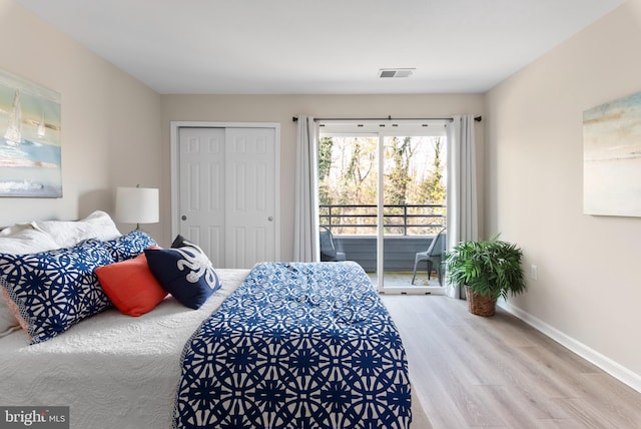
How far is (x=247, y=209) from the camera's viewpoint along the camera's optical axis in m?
4.13

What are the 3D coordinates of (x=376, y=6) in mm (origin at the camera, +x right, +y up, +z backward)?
(376, 1404, -2232)

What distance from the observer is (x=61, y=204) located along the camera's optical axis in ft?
8.34

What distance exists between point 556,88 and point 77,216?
13.8 ft

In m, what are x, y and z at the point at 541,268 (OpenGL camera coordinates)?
(2.07, -0.50, -3.10)

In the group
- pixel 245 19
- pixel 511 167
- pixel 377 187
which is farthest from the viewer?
pixel 377 187

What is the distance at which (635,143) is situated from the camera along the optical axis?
2102 millimetres

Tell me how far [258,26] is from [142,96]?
195 cm

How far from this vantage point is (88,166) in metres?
2.87

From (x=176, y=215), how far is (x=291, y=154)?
63.4 inches

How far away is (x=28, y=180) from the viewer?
223 centimetres

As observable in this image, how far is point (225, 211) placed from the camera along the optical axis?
412cm

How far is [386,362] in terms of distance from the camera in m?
1.30

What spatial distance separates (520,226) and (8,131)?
14.1 feet

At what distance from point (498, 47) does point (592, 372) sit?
262cm

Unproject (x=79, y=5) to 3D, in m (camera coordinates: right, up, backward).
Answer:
(-1.62, 1.41, -2.23)

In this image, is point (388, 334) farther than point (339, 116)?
No

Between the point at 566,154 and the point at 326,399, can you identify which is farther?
the point at 566,154

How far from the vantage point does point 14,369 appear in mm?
1281

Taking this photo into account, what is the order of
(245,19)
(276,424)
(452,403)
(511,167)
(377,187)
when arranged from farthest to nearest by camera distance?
(377,187) → (511,167) → (245,19) → (452,403) → (276,424)

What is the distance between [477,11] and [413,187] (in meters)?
2.23

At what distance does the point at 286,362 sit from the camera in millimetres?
1276

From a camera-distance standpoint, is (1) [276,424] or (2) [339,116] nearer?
(1) [276,424]
